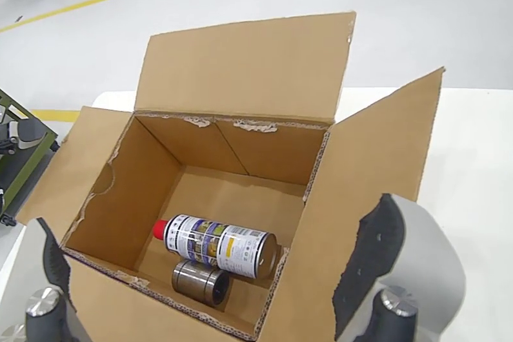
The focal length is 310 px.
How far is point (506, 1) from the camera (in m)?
1.125
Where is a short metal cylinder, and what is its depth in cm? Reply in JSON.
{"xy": [206, 284], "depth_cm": 42.1}
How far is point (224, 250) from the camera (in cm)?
41.3
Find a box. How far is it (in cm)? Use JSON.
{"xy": [231, 133], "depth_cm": 41.2}
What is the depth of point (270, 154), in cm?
42.4
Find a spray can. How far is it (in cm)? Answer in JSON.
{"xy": [243, 251], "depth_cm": 39.9}
